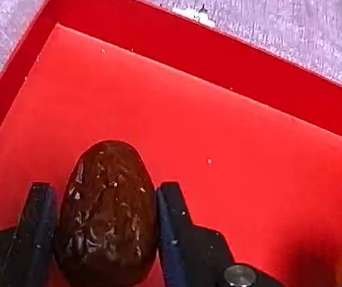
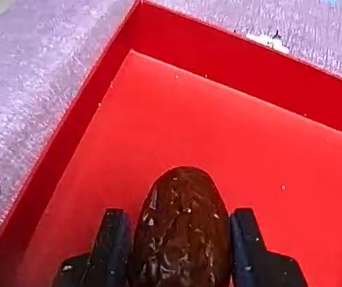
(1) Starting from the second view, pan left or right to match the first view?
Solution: Right
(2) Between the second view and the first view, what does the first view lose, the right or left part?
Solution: Left
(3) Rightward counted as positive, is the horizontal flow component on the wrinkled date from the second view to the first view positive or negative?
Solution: Negative
